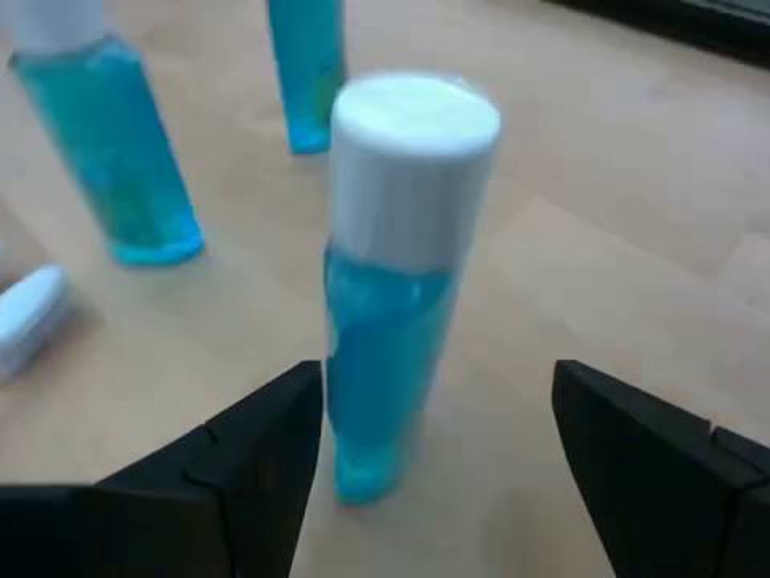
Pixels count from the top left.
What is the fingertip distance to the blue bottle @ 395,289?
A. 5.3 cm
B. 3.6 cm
B. 3.6 cm
